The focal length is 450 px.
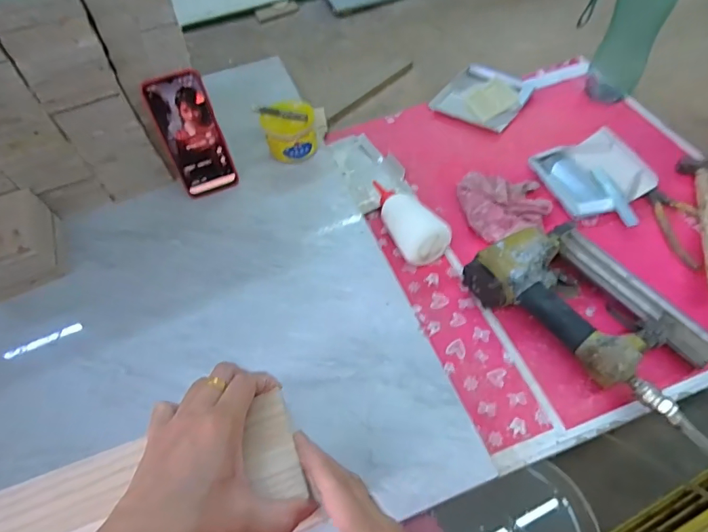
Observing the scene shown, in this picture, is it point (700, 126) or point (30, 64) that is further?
point (700, 126)

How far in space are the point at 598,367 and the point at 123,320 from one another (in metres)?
0.54

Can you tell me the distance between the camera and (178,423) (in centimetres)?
31.0

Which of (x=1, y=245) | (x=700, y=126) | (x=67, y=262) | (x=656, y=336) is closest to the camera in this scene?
(x=656, y=336)

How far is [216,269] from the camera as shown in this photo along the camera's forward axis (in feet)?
1.95

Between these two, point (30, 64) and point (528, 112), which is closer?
point (30, 64)

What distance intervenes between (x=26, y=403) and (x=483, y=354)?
51.9 centimetres

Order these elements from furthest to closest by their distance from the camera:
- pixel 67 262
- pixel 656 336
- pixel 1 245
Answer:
pixel 67 262
pixel 1 245
pixel 656 336

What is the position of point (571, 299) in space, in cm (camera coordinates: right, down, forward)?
(26.5, 4.1, 54.6)

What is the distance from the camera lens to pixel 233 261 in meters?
0.60

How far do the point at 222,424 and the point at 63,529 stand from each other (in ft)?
0.49

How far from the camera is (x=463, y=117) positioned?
0.77 meters

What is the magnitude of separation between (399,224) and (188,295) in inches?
11.21

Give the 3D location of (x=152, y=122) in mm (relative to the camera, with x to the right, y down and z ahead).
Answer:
(-279, -199, 622)

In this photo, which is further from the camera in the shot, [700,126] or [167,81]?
[700,126]

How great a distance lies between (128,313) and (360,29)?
0.74 metres

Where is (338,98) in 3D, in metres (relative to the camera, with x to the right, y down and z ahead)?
(-0.029, -0.300, 0.803)

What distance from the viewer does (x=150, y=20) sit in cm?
53.5

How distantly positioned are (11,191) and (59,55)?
8.14 inches

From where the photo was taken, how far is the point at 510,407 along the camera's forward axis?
475 mm

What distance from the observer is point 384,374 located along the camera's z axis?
496mm

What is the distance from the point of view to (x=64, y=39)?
0.49 metres

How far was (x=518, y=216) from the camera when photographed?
604 mm
